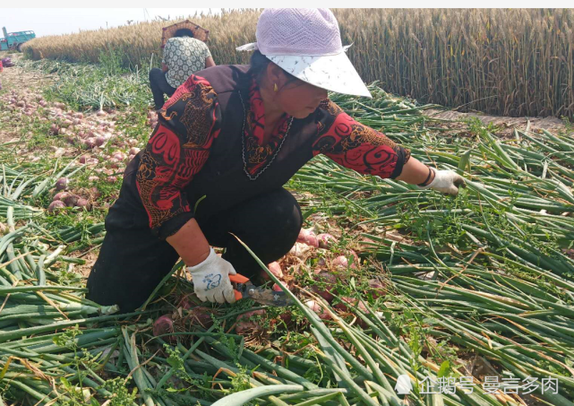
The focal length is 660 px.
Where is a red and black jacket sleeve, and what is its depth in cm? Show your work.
Location: (177, 154)
Opposite edges: (154, 233), (201, 77)
Span in pixels = sqrt((201 - 154)^2 + (233 - 77)^2) = 163 px
True span: about 41.4 cm
Distance = focal length * true span / span in pixels = 660 * 41.4 / 163 = 167.6 cm
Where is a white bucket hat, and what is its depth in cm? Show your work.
Location: (308, 47)
Opposite edges: (261, 15), (369, 92)
Span in pixels = sqrt((369 - 261)^2 + (92 - 15)^2) = 133 px
True span: about 32.1 cm
Distance = focal length * true span / span in pixels = 660 * 32.1 / 133 = 159.3 cm
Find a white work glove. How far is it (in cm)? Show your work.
Location: (213, 279)
Opposite edges: (209, 248), (221, 302)
Span in pixels = sqrt((221 - 209)^2 + (302 - 248)^2) = 55 px
True span: about 14.4 cm
Distance = focal length * true span / span in pixels = 660 * 14.4 / 55 = 172.8 cm
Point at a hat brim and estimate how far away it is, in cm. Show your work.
Location: (324, 73)
Opposite edges: (265, 56), (370, 92)
Span in pixels = sqrt((370 - 265)^2 + (92 - 56)^2) = 111 px
True span: about 26.8 cm
Distance = focal length * true span / span in pixels = 660 * 26.8 / 111 = 159.4 cm
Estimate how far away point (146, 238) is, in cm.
188.8
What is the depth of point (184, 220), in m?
1.70
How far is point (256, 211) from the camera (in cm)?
193.3
